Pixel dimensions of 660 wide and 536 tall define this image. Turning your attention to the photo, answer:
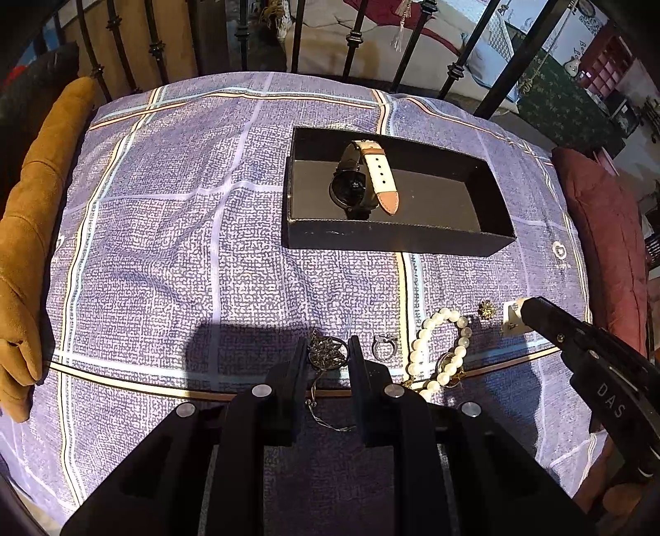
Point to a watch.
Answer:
[363,182]

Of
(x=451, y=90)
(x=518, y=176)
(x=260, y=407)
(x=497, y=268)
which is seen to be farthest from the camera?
(x=451, y=90)

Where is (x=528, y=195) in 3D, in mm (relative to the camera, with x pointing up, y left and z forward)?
(117, -282, 262)

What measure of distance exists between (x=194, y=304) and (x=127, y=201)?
12.7cm

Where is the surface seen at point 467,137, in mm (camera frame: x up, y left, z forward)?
(196, -193, 276)

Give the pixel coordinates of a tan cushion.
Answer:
[29,231]

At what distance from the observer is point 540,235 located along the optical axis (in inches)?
9.79

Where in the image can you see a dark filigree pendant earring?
[326,353]

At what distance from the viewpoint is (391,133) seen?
0.822 feet

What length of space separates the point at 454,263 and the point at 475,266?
1.00 inches

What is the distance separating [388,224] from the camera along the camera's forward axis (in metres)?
0.164

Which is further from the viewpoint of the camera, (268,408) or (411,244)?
(411,244)

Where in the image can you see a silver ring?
[385, 345]

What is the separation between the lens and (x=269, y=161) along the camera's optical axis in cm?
21.1

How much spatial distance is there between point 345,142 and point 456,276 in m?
0.154

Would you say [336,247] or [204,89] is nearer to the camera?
[336,247]

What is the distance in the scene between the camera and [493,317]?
0.663 ft

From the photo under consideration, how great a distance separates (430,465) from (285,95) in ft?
1.137

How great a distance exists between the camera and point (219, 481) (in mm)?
38

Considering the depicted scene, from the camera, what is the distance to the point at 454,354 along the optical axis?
181mm

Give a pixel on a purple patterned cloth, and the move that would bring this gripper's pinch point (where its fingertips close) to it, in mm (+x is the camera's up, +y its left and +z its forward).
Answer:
(165, 256), offset (51, 127, 36)

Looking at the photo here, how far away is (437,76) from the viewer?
703mm

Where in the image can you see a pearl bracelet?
(437, 351)
